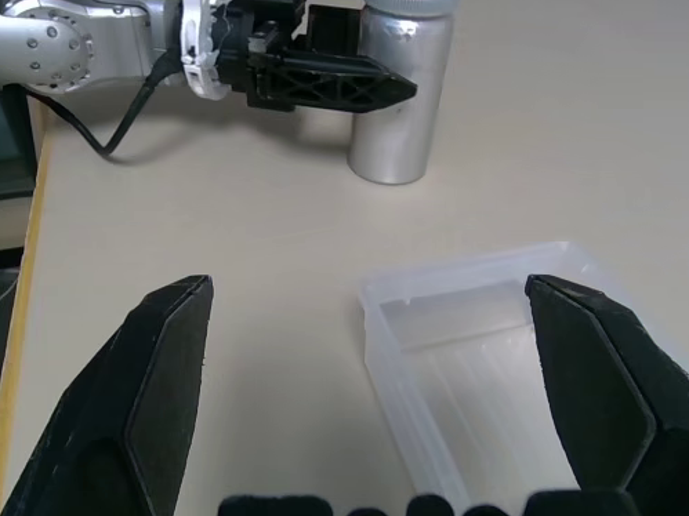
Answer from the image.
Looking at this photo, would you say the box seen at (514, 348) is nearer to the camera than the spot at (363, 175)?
Yes
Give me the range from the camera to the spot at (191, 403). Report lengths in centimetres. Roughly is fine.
10 cm
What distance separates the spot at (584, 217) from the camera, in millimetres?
318 mm
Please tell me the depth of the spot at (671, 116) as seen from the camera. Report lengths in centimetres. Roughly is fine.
44 cm
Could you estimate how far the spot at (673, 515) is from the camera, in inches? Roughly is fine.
3 in
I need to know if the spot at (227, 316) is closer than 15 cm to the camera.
No
